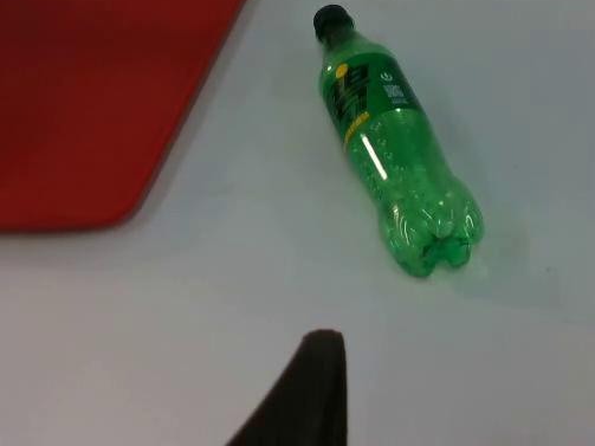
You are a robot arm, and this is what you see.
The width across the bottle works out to 58 mm.
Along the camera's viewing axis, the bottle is 437 mm out.
